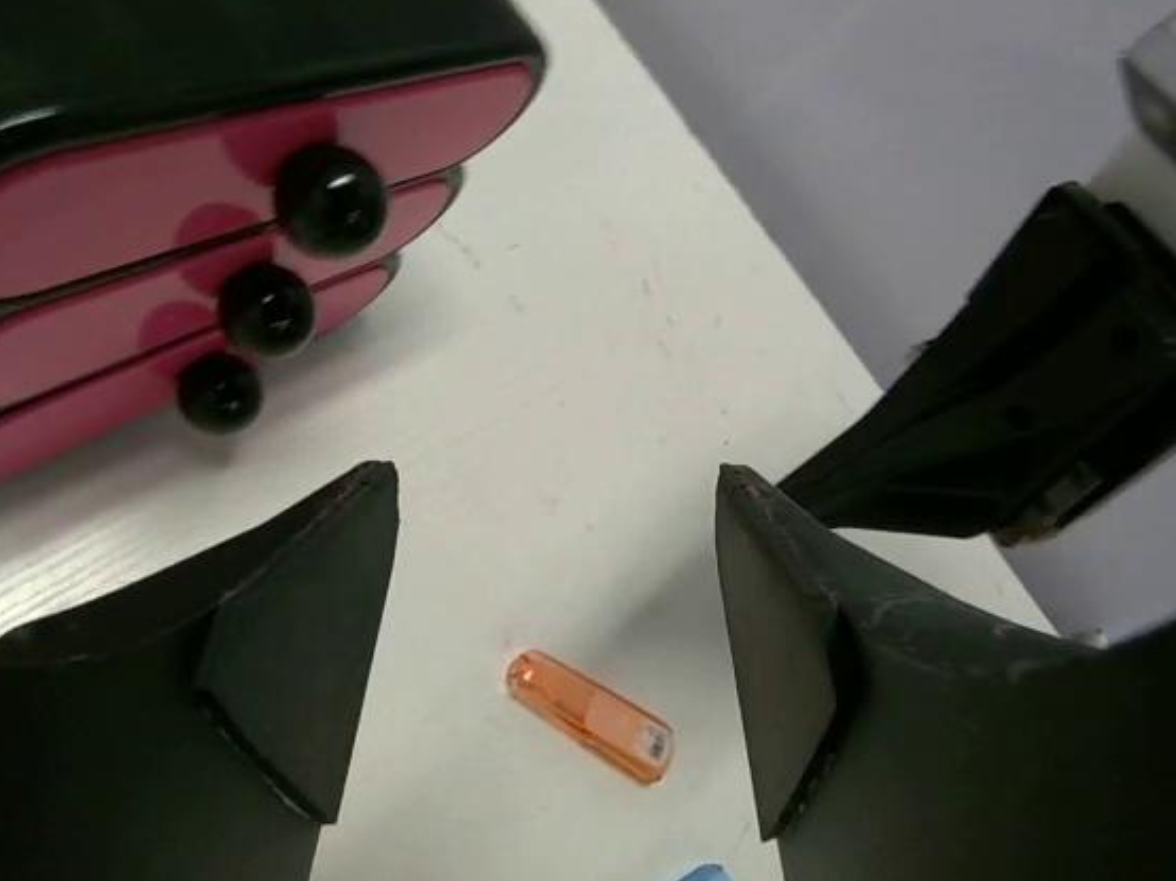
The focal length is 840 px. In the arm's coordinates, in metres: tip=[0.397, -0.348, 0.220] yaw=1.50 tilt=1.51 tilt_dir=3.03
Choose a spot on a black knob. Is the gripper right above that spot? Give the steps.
Black knob: at (327, 189)
Spot straight below the gripper: (226, 711)
Offset right in the picture ≈ -0.042 m (measured in the arm's xy plane; from this camera angle, the point appears right of the landing spot)
Offset up in the picture ≈ 0.090 m
Picture right, in the arm's axes = (cos(yaw), sin(yaw)) = (cos(1.50), sin(1.50)) = (0.071, 0.997)
Picture up, in the arm's axes = (-sin(yaw), cos(yaw)) = (-0.997, 0.071)
Move = offset right × picture right + offset up × picture up = -0.042 × (0.071, 0.997) + 0.090 × (-0.997, 0.071) = (-0.093, -0.035) m
Target = tip + move = (0.397, -0.348) + (-0.093, -0.035) = (0.304, -0.383) m
Distance to move = √((-0.093)² + (-0.035)²) = 0.099 m
Lined up (within 0.02 m)? 0.099 ≥ 0.02, so no
